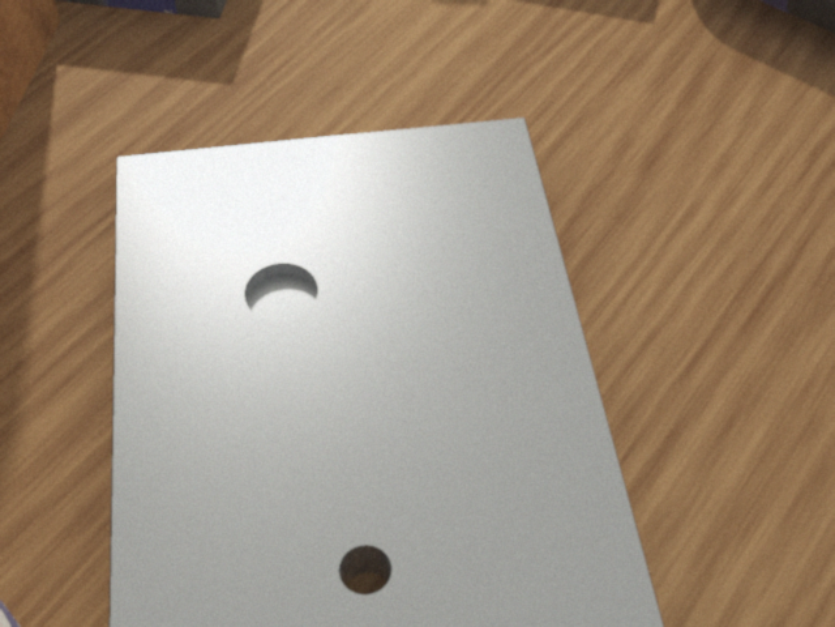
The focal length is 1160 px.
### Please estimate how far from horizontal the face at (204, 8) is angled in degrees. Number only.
90

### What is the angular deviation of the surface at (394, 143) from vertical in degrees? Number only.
90

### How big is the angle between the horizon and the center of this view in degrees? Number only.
54

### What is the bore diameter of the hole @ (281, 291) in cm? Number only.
1.8

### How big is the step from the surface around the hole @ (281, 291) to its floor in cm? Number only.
0.5

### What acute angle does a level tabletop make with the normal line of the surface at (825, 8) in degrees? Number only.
13

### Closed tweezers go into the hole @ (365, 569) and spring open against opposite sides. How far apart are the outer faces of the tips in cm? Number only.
1.1

